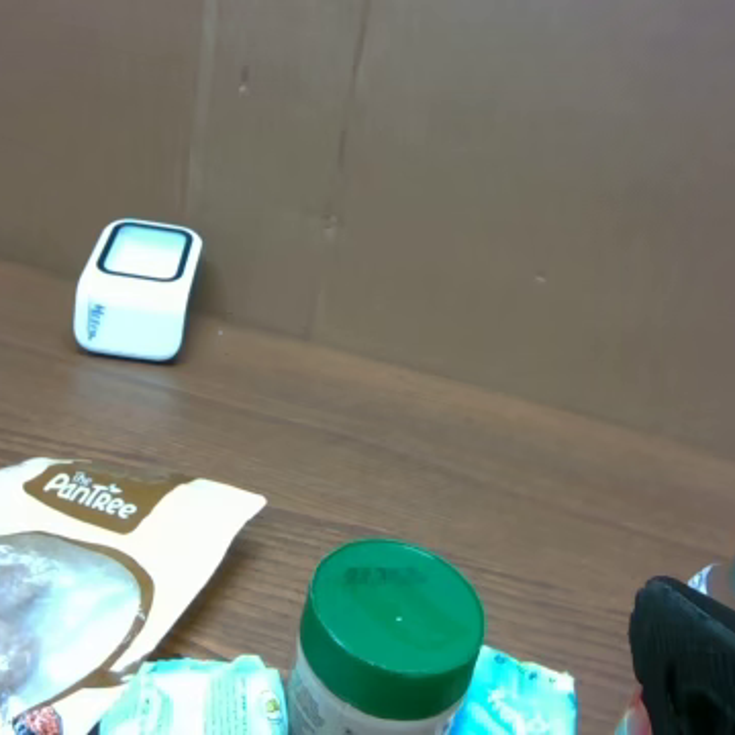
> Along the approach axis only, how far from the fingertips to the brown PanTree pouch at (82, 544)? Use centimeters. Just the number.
17.5
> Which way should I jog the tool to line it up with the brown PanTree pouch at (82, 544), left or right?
left
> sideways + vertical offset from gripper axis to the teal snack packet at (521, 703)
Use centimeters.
8.6 to the right and 17.3 down
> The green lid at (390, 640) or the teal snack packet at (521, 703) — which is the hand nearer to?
green lid
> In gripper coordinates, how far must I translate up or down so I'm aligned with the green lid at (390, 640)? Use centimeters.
10.7 down
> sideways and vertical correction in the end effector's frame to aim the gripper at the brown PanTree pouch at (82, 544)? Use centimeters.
11.0 to the left and 13.5 down
